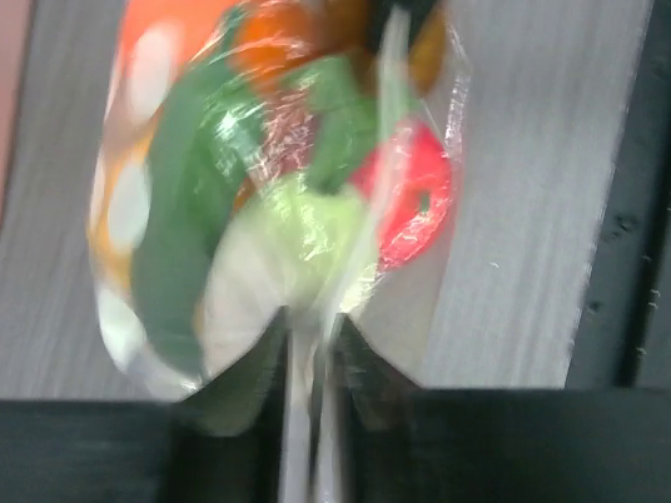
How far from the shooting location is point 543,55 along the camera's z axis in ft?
1.078

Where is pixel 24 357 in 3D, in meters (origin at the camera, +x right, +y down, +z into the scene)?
(-0.206, 0.070, 0.317)

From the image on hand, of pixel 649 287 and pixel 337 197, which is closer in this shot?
pixel 337 197

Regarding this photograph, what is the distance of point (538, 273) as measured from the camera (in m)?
0.313

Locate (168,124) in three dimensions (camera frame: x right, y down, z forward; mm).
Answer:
(-54, -41, 156)

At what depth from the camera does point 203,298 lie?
0.524ft

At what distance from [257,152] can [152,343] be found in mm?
79

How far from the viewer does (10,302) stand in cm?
32.2

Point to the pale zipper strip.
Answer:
[306, 384]

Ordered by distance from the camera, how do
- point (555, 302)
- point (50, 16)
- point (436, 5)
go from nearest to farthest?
point (436, 5) → point (555, 302) → point (50, 16)

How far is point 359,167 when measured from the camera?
150mm

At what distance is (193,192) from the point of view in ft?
0.506

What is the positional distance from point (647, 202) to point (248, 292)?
302mm

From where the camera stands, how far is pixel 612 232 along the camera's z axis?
0.332 m

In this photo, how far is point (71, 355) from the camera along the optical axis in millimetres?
316

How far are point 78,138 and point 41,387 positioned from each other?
16.9 cm

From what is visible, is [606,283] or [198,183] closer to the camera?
[198,183]

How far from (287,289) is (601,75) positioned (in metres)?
0.289
